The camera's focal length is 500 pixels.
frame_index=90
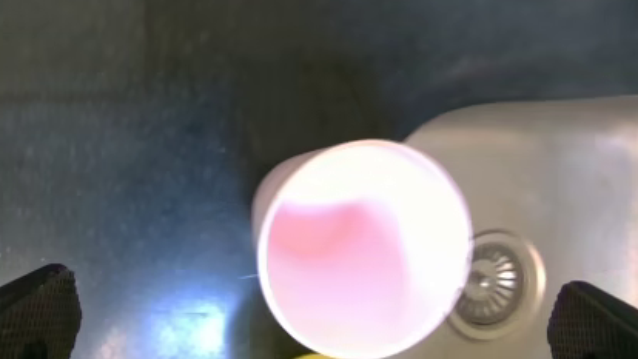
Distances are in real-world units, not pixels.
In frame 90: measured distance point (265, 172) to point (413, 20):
11.2 centimeters
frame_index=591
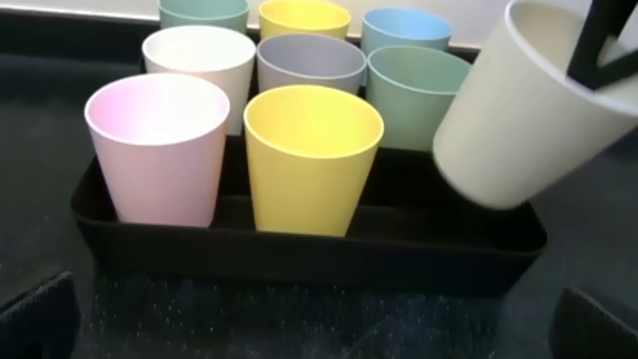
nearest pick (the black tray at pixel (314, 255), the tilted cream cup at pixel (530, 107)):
The tilted cream cup
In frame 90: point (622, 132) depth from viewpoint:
31.9 centimeters
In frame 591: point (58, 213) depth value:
31.1 centimeters
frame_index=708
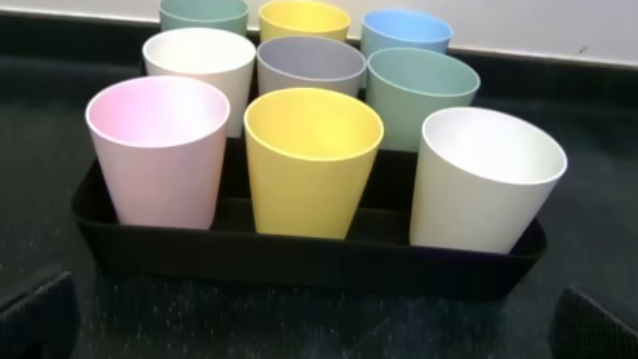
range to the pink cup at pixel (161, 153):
23.5 centimeters
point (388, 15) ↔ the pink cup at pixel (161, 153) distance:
27.2 centimeters
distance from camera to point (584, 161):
44.4 centimeters
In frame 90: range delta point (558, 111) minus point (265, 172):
5.6 centimeters
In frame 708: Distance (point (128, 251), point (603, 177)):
37.4 centimeters
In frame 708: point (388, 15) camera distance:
43.1 centimeters
